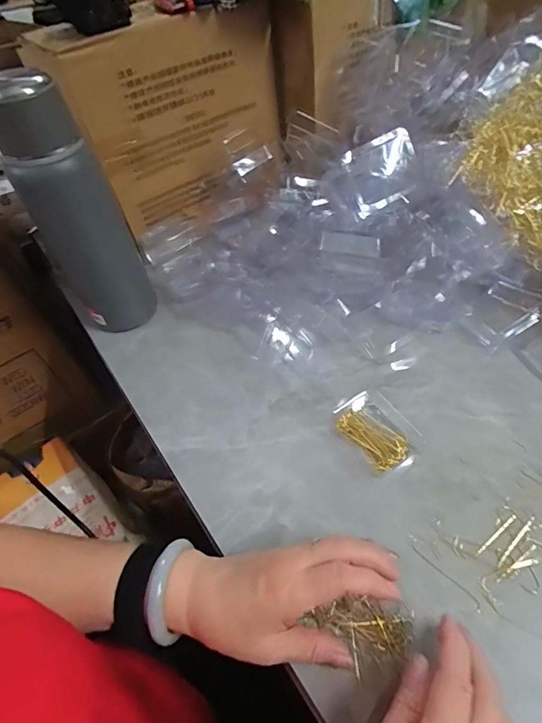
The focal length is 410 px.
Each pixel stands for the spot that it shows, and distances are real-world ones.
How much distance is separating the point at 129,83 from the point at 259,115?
200 mm

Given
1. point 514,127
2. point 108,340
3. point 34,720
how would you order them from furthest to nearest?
point 108,340
point 514,127
point 34,720

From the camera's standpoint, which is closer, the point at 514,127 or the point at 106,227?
the point at 514,127

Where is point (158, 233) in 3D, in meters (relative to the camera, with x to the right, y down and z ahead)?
(-0.156, -0.183, 0.576)

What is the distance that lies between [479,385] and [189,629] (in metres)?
0.349

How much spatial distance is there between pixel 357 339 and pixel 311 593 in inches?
11.27

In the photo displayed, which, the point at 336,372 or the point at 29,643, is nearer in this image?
the point at 29,643

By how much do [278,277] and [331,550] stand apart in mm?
349

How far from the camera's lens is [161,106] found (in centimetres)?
50.7

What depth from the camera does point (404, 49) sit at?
497mm

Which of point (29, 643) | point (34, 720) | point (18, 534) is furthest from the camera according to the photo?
point (18, 534)

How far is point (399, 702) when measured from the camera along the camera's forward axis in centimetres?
25.1

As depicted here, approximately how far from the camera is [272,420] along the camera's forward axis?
1.419 feet

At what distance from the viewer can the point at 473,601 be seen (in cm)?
31.2

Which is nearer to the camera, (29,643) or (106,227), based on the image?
(29,643)

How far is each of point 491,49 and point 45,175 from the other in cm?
57.8

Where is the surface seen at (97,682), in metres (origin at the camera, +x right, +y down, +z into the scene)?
(-0.100, 0.185, 0.257)

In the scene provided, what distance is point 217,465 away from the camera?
408 millimetres

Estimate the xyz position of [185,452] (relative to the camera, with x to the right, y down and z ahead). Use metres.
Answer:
(-0.085, 0.089, 0.424)

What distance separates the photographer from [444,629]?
27.1cm

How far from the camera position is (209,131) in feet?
1.819

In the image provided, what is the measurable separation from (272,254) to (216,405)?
22.5 cm

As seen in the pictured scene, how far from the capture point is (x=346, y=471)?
0.389 meters
